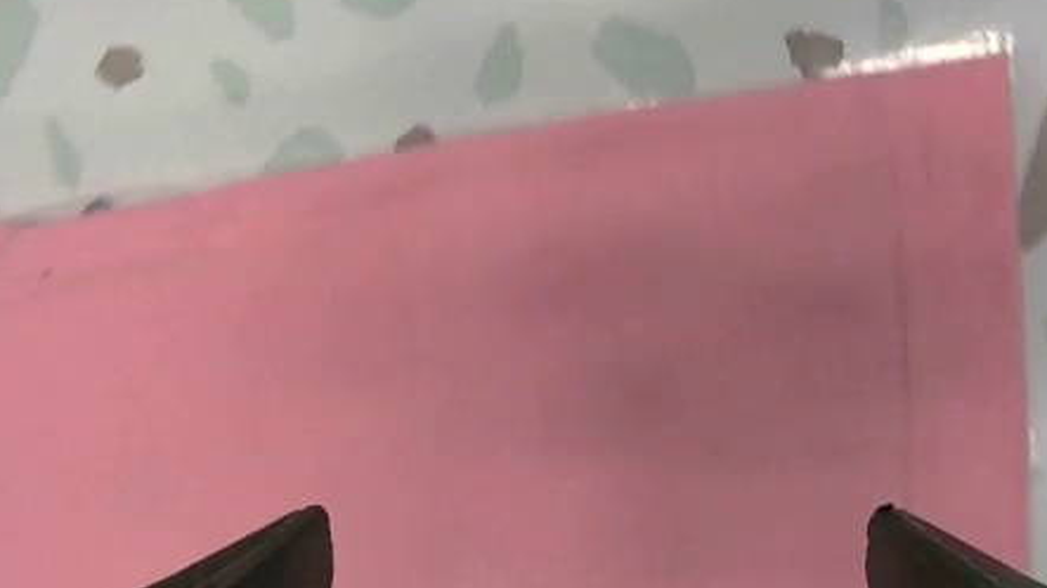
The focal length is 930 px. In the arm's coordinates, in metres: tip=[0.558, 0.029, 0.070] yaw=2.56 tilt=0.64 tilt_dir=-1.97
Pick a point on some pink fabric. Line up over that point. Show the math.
Pink fabric: at (599, 376)
Going straight down, the gripper lands at: (631, 438)
Offset right in the picture ≈ -0.007 m
Offset up in the picture ≈ 0.014 m
Picture right, in the arm's axes = (cos(yaw), sin(yaw)) = (cos(2.56), sin(2.56)) = (-0.836, 0.549)
Picture up, in the arm's axes = (-sin(yaw), cos(yaw)) = (-0.549, -0.836)
Move = offset right * picture right + offset up * picture up = -0.007 * (-0.836, 0.549) + 0.014 * (-0.549, -0.836) = (-0.002, -0.016) m
Target = tip + move = (0.558, 0.029) + (-0.002, -0.016) = (0.556, 0.013) m
Distance to move = sqrt((-0.002)^2 + (-0.016)^2) = 0.016 m
Lined up already (within 0.02 m)? 0.016 < 0.02, so yes
